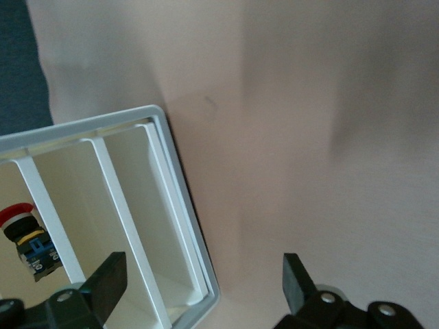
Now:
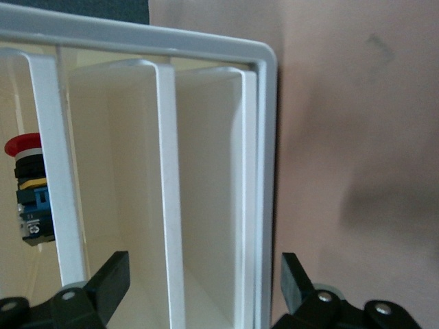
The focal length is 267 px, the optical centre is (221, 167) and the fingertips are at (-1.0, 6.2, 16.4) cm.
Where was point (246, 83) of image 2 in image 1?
[149, 130]
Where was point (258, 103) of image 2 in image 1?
[160, 140]
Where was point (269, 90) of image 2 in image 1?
[164, 130]
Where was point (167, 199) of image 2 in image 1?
[123, 216]
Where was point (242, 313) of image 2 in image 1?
[196, 278]
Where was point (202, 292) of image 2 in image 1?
[166, 280]
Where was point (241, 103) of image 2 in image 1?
[150, 143]
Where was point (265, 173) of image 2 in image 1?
[178, 179]
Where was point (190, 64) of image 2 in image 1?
[109, 131]
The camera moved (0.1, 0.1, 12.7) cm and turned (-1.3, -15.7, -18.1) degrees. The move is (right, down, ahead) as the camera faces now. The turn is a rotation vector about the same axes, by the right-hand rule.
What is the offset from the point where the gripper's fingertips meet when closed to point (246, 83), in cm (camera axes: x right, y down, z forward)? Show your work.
In image 1: (149, 130)
Lens distortion: small
With the camera's turn undone = (149, 130) rotated by (1.3, 15.7, 18.1) degrees = (238, 116)
Disparity in y = 116 − 83 = 33 px
Pixels from centre = 116 − 167 = -51 px
Depth = (focal length × move down − pixels from centre × move ahead) / disparity = (267 × 0.1 − (-51) × 12.7) / 33 = (26.7 − (-647.7)) / 33 = 674.4 / 33 = 20.4 cm
Right of the camera = (x − centre x) × depth / focal length = (246 − 221) × 20.4 / 267 = 1.9 cm
Down from the camera = (y − centre y) × depth / focal length = (83 − 167) × 20.4 / 267 = -6.4 cm
From the fingertips = (right, down, depth) − fingertips = (1.9, -6.4, 20.4) − (-1.0, 6.2, 16.4) = (2.9, -12.6, 4.0) cm
Would the fingertips close on that exact spot? no
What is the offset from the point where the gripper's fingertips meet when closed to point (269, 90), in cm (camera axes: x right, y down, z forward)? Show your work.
In image 1: (164, 130)
Lens distortion: small
With the camera's turn undone = (164, 130) rotated by (1.3, 15.7, 18.1) degrees = (252, 120)
Disparity in y = 120 − 90 = 30 px
Pixels from centre = 120 − 167 = -47 px
Depth = (focal length × move down − pixels from centre × move ahead) / disparity = (267 × 0.1 − (-47) × 12.7) / 30 = (26.7 − (-596.9)) / 30 = 623.6 / 30 = 20.8 cm
Right of the camera = (x − centre x) × depth / focal length = (269 − 221) × 20.8 / 267 = 3.7 cm
Down from the camera = (y − centre y) × depth / focal length = (90 − 167) × 20.8 / 267 = -6.0 cm
From the fingertips = (right, down, depth) − fingertips = (3.7, -6.0, 20.8) − (-1.0, 6.2, 16.4) = (4.7, -12.2, 4.4) cm
Would the fingertips close on that exact spot? no
